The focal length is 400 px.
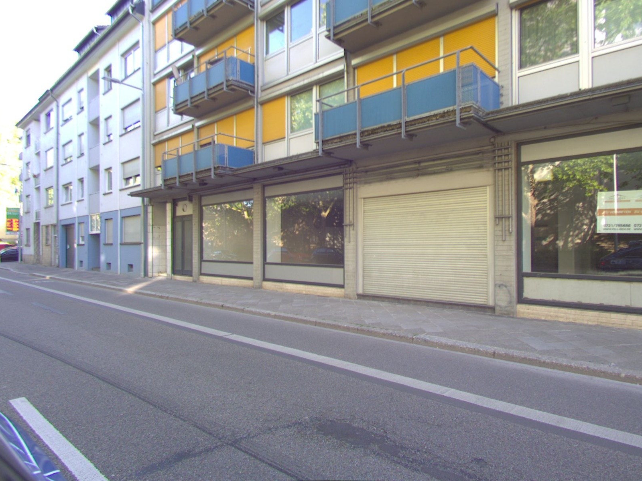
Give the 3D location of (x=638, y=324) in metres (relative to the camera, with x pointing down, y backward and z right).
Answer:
(1.33, -6.34, 5.19)

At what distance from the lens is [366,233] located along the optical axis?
10.3 m

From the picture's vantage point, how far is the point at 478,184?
8.22m

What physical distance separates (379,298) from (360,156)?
3.48 m

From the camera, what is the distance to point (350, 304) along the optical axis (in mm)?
9728

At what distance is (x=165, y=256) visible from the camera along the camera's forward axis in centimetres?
1918

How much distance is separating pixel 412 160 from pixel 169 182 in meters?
9.23

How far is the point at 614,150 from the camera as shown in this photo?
6.62 m

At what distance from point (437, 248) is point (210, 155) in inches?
303

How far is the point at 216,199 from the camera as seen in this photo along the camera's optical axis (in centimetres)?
1523

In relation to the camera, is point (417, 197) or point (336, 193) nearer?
point (417, 197)

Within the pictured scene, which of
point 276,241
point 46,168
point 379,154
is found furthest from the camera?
point 46,168

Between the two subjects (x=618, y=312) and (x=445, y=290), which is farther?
(x=445, y=290)

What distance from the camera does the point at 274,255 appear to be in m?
13.5

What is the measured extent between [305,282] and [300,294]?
0.38 metres

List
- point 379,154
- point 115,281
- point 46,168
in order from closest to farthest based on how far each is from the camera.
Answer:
point 379,154
point 115,281
point 46,168

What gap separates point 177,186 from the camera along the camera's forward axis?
14.1 metres

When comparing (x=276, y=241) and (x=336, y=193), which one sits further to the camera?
(x=276, y=241)

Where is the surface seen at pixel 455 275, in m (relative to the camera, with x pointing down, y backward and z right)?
(0.74, -8.59, 2.92)

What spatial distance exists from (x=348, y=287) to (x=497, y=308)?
3.87 metres

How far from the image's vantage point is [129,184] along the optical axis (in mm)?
21727

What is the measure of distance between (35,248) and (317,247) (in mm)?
28005

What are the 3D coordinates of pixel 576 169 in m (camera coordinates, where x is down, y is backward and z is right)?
(-1.47, -8.31, 5.45)
